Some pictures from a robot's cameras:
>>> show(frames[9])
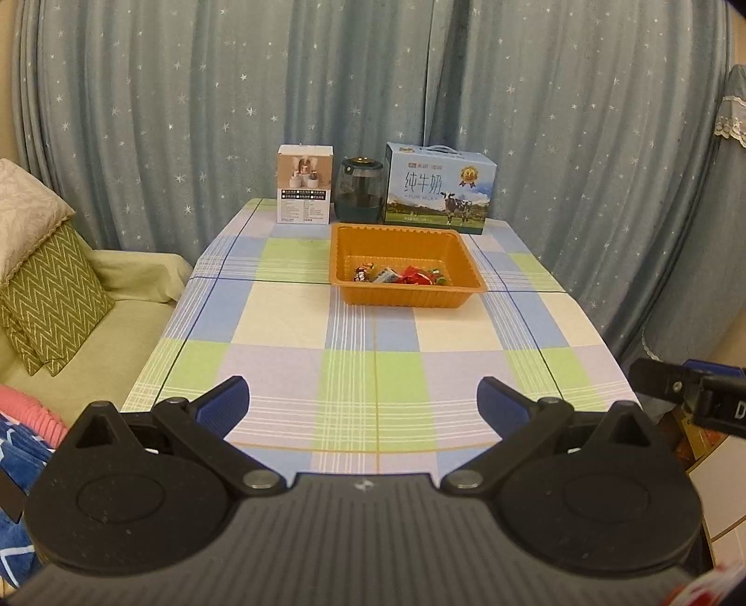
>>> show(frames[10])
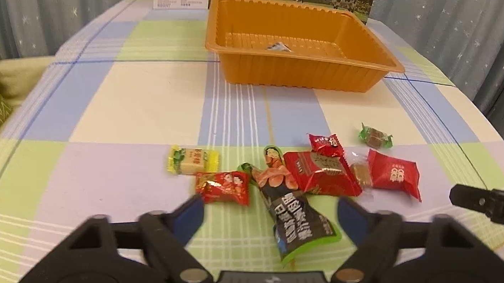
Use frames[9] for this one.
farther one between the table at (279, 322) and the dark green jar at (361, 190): dark green jar
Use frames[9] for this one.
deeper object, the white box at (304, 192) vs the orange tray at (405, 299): white box
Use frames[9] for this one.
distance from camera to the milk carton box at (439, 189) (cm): 83.0
